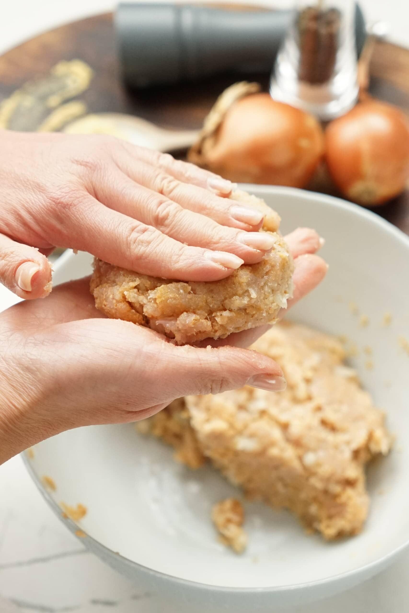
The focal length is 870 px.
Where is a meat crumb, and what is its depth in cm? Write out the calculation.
Location: (230, 523)
Opposite edges: (223, 500), (238, 553)
Apparent size = sqrt((238 - 223)**2 + (553 - 500)**2) = 55 px
Actual size ~ 2.9 cm
Distance = focal length * actual size / apparent size = 870 * 2.9 / 55 = 45.9 cm
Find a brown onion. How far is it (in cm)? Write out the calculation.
Location: (259, 139)
Opposite edges: (203, 128), (322, 153)
Apparent size = sqrt((322 - 203)**2 + (153 - 128)**2) = 122 px
Actual size ~ 7.6 cm
Distance = focal length * actual size / apparent size = 870 * 7.6 / 122 = 54.2 cm
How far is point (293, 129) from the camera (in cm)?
54.1
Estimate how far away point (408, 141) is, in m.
0.55
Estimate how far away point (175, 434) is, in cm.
48.7
